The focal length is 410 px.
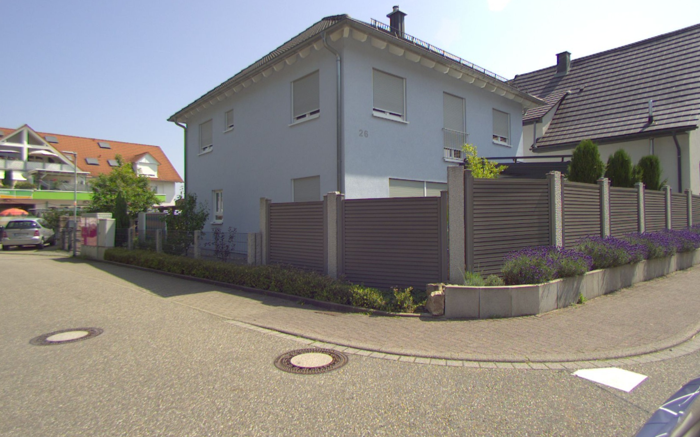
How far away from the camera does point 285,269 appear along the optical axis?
26.0ft

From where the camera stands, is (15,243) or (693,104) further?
(15,243)

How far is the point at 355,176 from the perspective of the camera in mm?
10627

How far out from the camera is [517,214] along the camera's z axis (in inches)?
280

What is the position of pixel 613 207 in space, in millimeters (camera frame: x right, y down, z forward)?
(5899, -242, 9181)

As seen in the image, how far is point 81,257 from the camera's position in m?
15.8

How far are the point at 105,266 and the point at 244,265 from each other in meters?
7.07

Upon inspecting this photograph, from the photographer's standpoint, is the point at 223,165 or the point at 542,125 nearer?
the point at 223,165

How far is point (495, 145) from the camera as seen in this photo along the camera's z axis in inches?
608

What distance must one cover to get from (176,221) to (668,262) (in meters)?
13.4

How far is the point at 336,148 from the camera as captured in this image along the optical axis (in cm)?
1064

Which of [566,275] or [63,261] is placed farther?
[63,261]

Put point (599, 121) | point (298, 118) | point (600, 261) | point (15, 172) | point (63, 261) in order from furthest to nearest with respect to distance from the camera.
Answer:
point (15, 172)
point (599, 121)
point (63, 261)
point (298, 118)
point (600, 261)

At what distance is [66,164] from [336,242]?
5044cm

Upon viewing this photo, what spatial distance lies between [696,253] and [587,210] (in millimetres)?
5097

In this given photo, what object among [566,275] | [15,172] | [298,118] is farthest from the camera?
[15,172]

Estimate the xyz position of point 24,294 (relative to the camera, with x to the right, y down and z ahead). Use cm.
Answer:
(-639, 143, 795)

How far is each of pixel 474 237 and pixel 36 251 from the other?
71.0ft

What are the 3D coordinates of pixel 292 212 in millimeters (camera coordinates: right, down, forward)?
(-1205, -127, 8566)

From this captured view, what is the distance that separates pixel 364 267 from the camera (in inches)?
290

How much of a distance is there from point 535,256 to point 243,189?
34.9 ft

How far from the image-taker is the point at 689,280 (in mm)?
8550

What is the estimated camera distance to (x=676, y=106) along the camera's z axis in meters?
16.3
